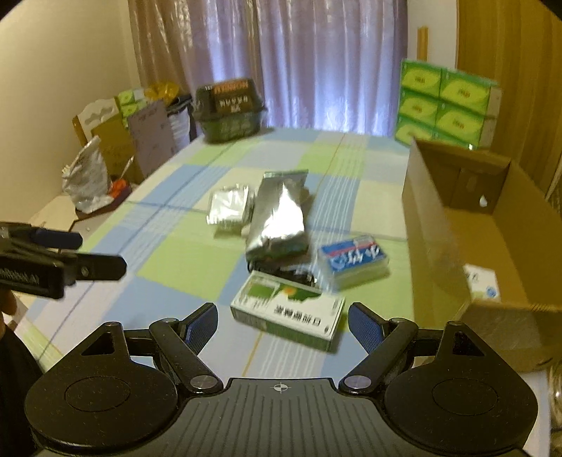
So how far away from us is the spot at pixel (443, 307) in this picture? around 18.6 cm
Work out how far the white packet @ (481, 281) is from the camera's viewpoint. around 26.5 cm
the depth at the cardboard box @ (438, 225)? around 22.4 cm
distance from camera to the spot at pixel (107, 186)? around 102.1 cm
What distance separates the spot at pixel (280, 284) from the camera? around 28.8 cm
quick check: the spot at pixel (116, 139) or the spot at pixel (138, 76) closer to cam? the spot at pixel (116, 139)
